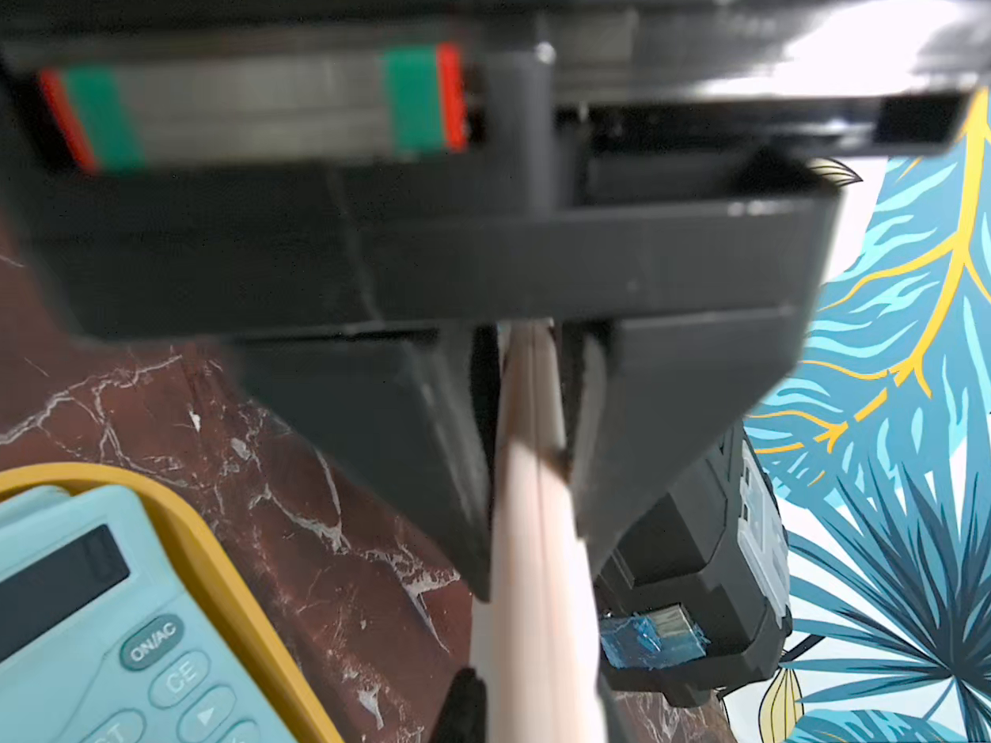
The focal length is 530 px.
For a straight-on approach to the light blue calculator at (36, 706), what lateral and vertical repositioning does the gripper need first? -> In the wrist camera view, aligning the jaws with the light blue calculator at (36, 706) takes a move of 13.7 cm left and 4.8 cm down.
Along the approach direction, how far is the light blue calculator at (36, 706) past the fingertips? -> Ignoring sideways offset, the light blue calculator at (36, 706) is ahead of the fingertips along the gripper's pointing direction by 3.1 cm.
